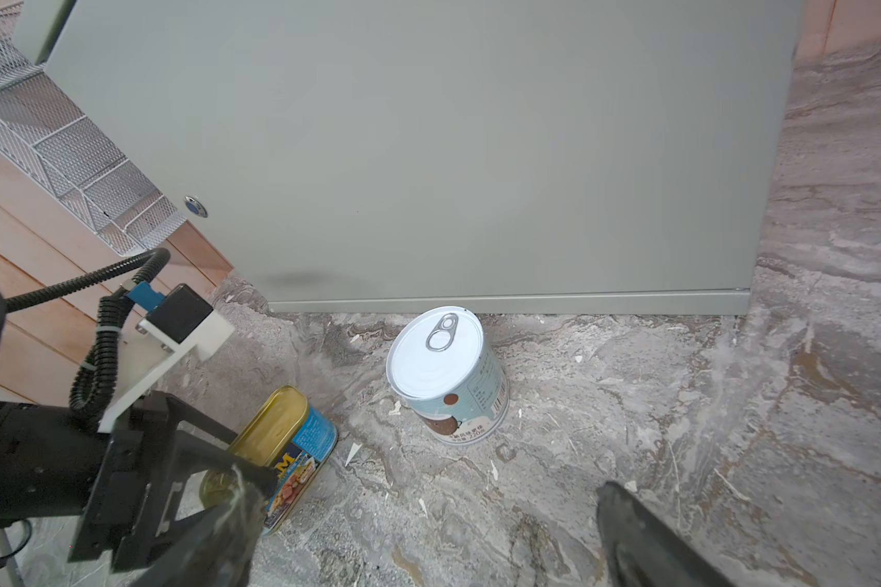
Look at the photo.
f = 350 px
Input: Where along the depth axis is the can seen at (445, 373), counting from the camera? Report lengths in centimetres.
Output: 22.8 cm
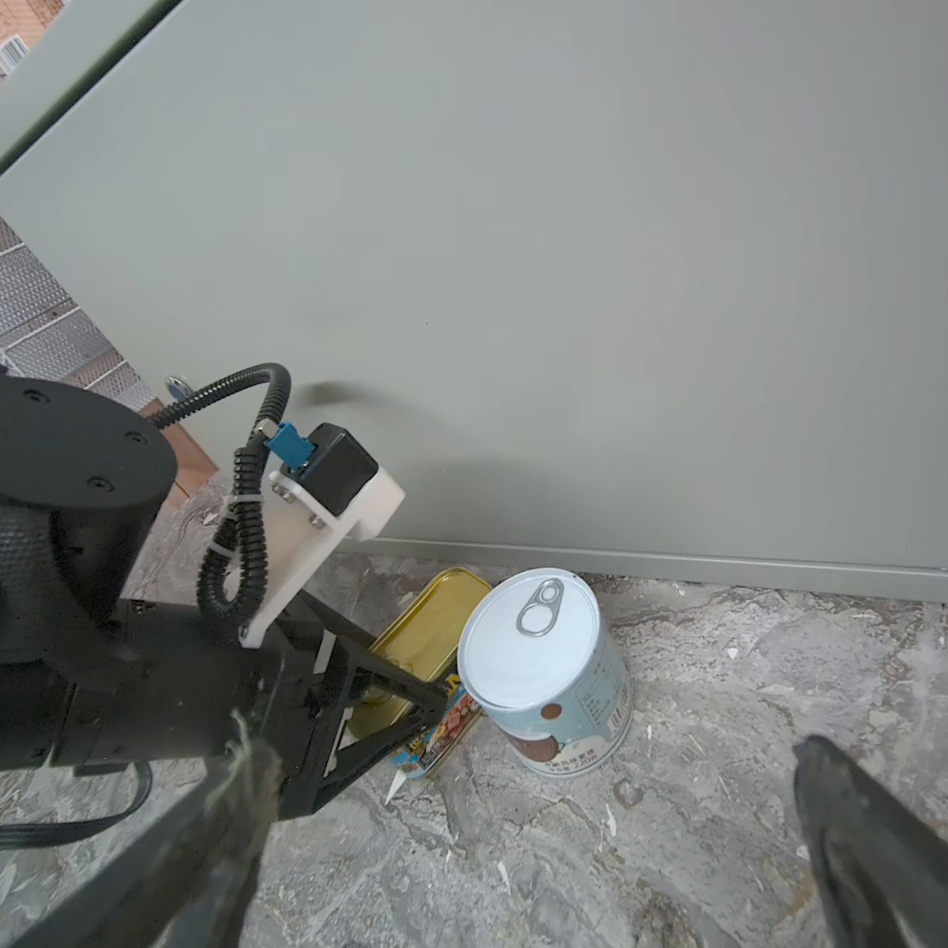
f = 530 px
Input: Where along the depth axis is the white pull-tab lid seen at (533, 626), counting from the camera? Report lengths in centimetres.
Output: 26.5 cm
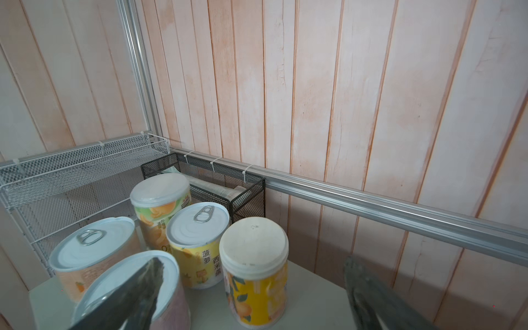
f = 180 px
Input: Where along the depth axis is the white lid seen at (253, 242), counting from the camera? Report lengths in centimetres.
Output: 17.2 cm
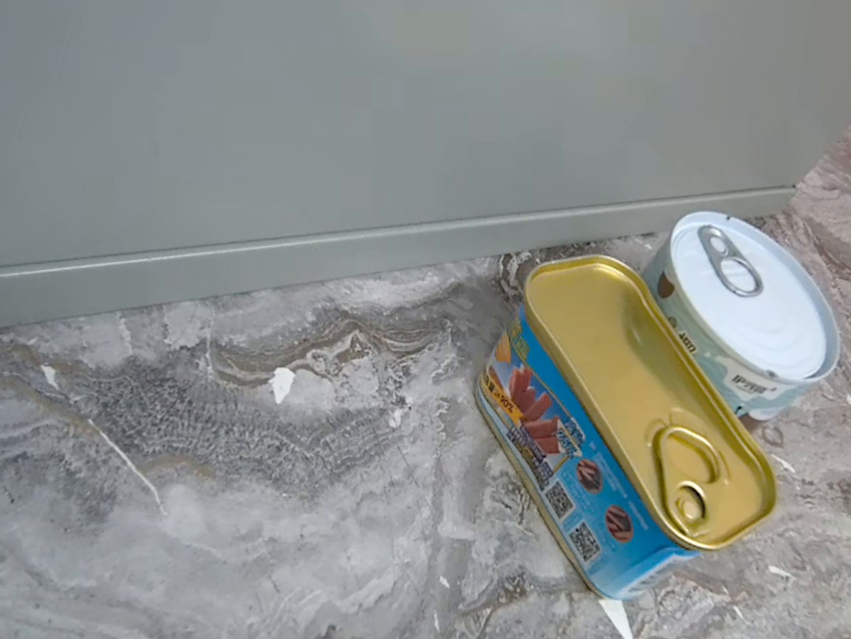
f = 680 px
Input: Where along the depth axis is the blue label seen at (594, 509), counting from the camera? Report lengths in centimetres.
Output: 21.4 cm
